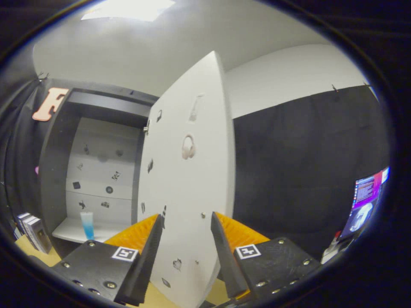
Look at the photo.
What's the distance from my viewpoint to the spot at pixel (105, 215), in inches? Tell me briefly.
The depth of the spot at pixel (105, 215) is 21.4 in.
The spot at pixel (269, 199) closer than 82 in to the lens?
yes
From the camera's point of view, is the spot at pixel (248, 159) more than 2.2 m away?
no
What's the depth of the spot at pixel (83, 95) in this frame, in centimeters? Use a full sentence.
The estimated depth of the spot at pixel (83, 95) from the camera is 41.8 cm.
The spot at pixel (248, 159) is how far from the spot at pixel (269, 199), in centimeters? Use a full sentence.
The real-world distance between the spot at pixel (269, 199) and the spot at pixel (248, 159) is approximately 38.3 cm.
